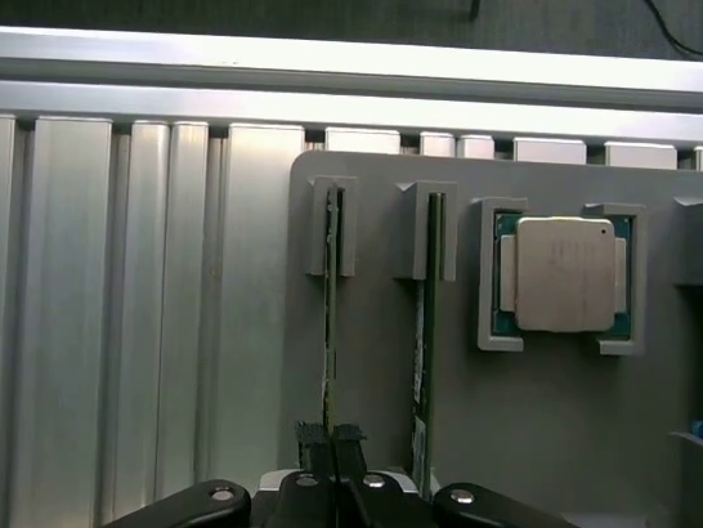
- open gripper how much for the square silver processor located at (560, 269) in mm? No need to be exact.
- Approximately 44 millimetres.
- Depth to the square silver processor located at (560, 269), please. (Unit: mm) No need to be exact.
- Approximately 190 millimetres.
